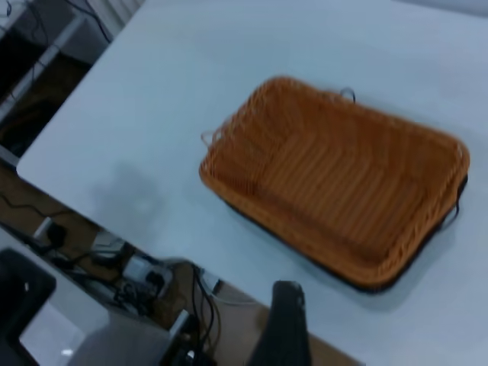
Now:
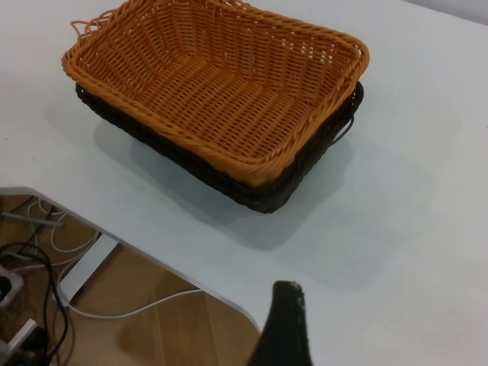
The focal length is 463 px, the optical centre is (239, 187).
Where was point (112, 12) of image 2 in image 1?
[232, 117]
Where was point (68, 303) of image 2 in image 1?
[211, 293]
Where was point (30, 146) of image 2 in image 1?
[180, 222]
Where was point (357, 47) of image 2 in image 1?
[458, 149]
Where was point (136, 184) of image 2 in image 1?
[266, 256]
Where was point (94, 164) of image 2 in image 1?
[230, 238]
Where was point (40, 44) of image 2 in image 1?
[173, 124]
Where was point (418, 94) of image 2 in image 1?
out of view
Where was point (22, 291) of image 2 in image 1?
[172, 283]
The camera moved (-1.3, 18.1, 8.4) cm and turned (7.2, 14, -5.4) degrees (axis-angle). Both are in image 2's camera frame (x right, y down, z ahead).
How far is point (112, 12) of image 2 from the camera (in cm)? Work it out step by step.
In image 1: (232, 117)
Lens distortion: small
With the camera's turn undone = (232, 117) rotated by (-7.2, -14, 5.4) degrees = (121, 169)
Parallax in y = 169 - 12 = 157 px
Pixels from centre = 169 - 187 = -18 px
Depth = (focal length × move down - pixels from centre × move ahead) / parallax = (463 × 18.1 - (-18) × 8.4) / 157 = (8380.3 - (-151.2)) / 157 = 8531.5 / 157 = 54.3 cm
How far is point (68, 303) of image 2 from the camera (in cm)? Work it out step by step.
In image 1: (211, 293)
Lens distortion: small
With the camera's turn undone = (211, 293) rotated by (-7.2, -14, 5.4) degrees = (76, 355)
Parallax in y = 355 - 303 = 52 px
Pixels from centre = 355 - 187 = 168 px
Depth = (focal length × move down - pixels from centre × move ahead) / parallax = (463 × 18.1 - 168 × 8.4) / 52 = (8380.3 - 1411.2) / 52 = 6969.1 / 52 = 134.0 cm
